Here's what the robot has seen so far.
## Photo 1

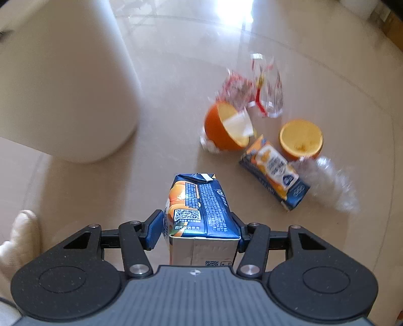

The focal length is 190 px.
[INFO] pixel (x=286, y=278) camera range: 2.0 inches
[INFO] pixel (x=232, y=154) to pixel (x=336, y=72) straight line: 15.1 inches
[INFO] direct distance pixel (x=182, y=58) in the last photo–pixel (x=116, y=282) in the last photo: 16.0 inches
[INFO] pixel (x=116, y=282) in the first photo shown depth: 1.9 inches
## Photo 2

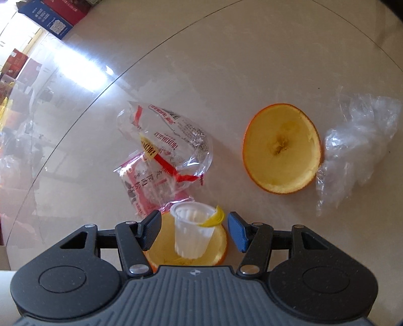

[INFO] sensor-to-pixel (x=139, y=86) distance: 10.2 inches
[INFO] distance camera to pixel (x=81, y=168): 10.5 inches
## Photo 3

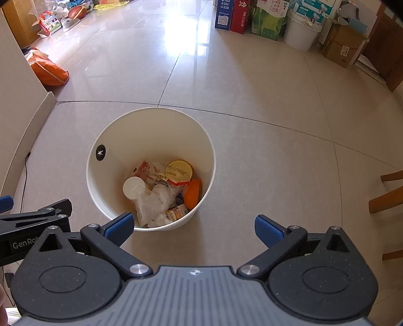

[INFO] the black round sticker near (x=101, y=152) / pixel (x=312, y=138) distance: 26.8 inches
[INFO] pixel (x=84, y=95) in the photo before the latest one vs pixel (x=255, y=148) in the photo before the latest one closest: pixel (x=255, y=148) in the photo before the latest one
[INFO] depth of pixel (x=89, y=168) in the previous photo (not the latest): 10.3 inches
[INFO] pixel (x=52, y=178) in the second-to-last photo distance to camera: 11.6 inches
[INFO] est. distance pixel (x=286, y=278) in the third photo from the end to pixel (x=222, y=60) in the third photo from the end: 15.6 inches
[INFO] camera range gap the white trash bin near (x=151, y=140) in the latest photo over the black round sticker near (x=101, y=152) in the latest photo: 3.9 inches
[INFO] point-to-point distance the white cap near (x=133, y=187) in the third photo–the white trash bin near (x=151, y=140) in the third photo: 4.8 inches
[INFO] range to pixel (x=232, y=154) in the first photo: 11.6 inches
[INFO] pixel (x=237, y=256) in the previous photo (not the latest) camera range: 7.4 inches
